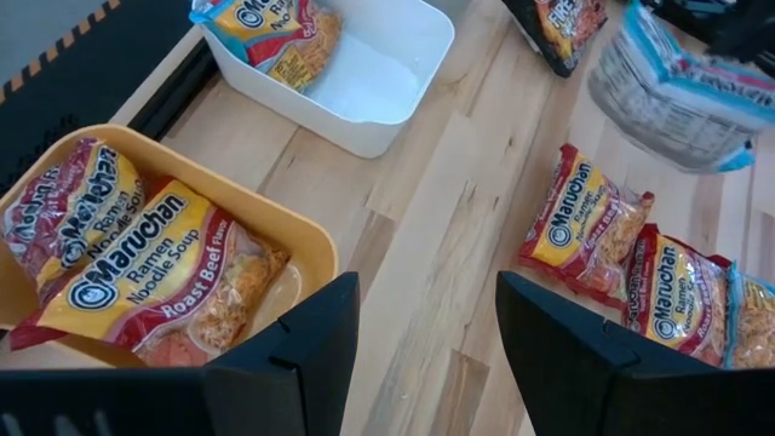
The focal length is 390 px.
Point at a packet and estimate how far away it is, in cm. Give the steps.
Location: (590, 219)
Edges: (543, 206), (632, 242)
Apparent size = sqrt((632 - 543)**2 + (242 - 206)**2) = 96 px
Real size ~ 10.0 cm
Depth = focal length * real size / apparent size = 390 * 10.0 / 96 = 40.6 cm
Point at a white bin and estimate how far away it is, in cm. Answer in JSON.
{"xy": [356, 107], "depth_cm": 40.2}
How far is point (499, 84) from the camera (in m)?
0.462
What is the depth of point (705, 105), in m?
0.259
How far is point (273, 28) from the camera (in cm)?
33.2
